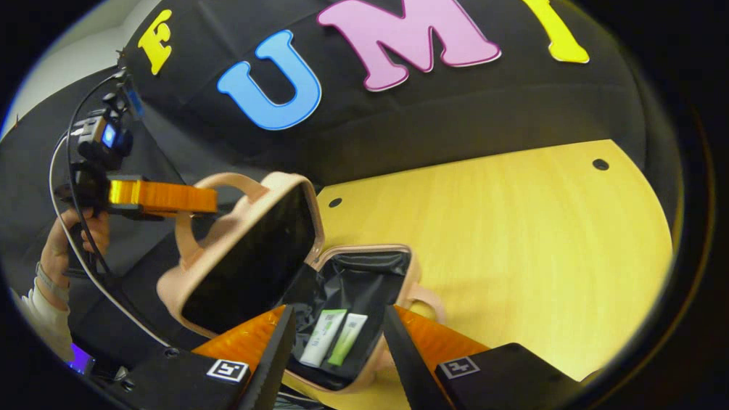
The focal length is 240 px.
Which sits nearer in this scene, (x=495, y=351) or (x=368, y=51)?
(x=495, y=351)

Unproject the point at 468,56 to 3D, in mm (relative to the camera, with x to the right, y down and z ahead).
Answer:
(271, -403, 409)

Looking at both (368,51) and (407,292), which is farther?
(368,51)

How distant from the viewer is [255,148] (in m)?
0.755

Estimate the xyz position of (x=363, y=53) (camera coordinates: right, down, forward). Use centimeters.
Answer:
(1.5, -43.4, 47.1)

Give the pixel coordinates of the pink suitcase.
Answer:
(196, 289)

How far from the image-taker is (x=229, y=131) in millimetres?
688

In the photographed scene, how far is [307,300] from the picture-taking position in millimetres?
421

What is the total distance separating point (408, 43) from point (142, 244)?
42.74 inches

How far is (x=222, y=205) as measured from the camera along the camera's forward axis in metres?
0.820

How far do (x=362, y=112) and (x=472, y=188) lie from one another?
1.268 feet

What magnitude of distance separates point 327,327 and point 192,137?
34.27 inches

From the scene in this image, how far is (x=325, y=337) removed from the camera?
1.126ft

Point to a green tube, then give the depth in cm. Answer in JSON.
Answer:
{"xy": [347, 337], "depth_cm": 34.1}

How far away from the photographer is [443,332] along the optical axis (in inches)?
4.15

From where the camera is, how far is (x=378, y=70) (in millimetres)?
506

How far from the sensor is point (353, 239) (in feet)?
2.134

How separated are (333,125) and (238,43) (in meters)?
0.438

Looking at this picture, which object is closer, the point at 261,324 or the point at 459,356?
the point at 459,356

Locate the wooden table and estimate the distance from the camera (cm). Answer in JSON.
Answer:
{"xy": [519, 231], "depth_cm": 40.5}
